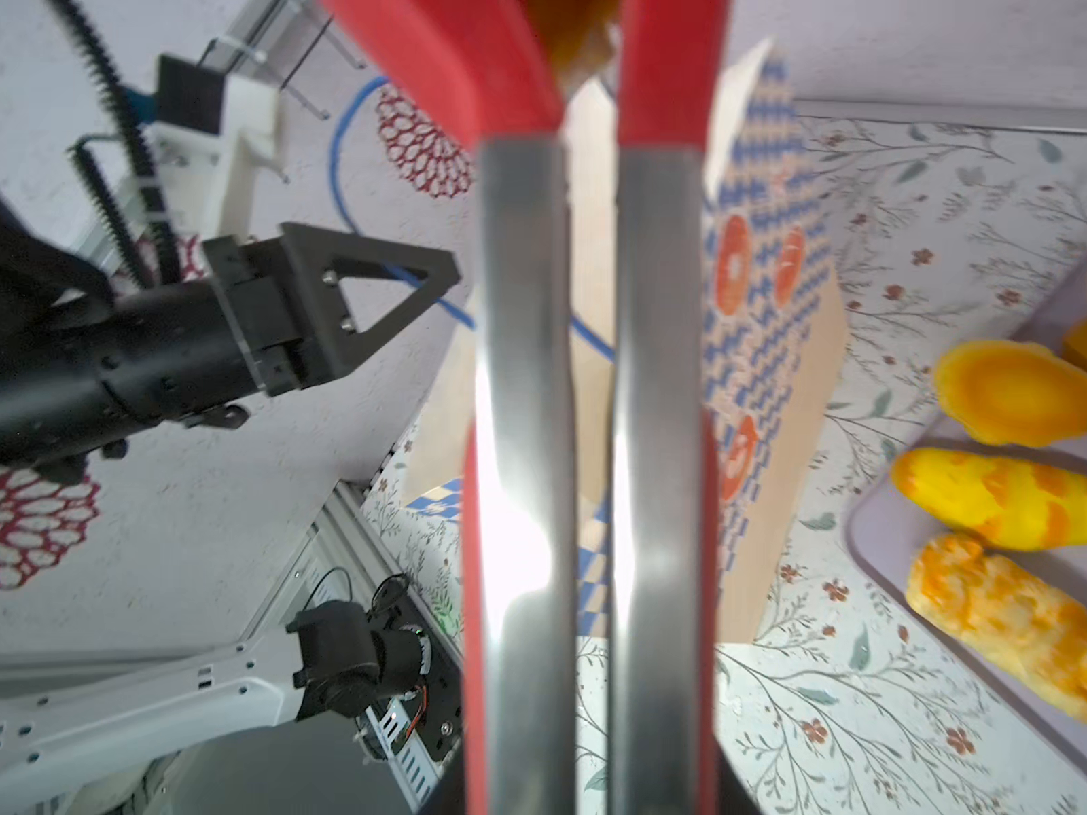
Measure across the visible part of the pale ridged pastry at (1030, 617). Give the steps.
Actual span ~ 5.6 cm
Edges: (999, 668), (1051, 586)
Apparent span = sqrt((1051 - 999)**2 + (668 - 586)**2) = 97 px
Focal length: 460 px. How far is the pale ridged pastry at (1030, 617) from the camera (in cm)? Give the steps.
Depth = focal length * actual span / apparent span = 460 * 5.6 / 97 = 26.6 cm
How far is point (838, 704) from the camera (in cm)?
33.8
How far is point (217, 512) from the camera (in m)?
0.621
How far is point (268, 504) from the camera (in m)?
0.665
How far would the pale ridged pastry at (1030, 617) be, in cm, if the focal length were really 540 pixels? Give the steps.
Depth = focal length * actual span / apparent span = 540 * 5.6 / 97 = 31.2 cm
